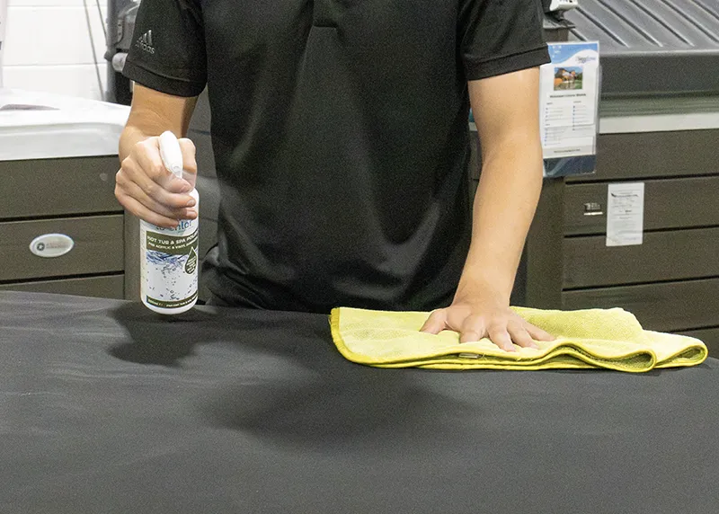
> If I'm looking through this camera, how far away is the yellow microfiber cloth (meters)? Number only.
1.67
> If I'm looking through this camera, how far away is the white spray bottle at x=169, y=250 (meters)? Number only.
1.72
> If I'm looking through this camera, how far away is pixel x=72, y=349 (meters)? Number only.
1.73
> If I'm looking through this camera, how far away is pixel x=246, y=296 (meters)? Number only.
2.00
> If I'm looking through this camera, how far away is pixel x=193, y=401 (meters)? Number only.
1.57
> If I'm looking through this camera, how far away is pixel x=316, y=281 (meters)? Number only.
1.96
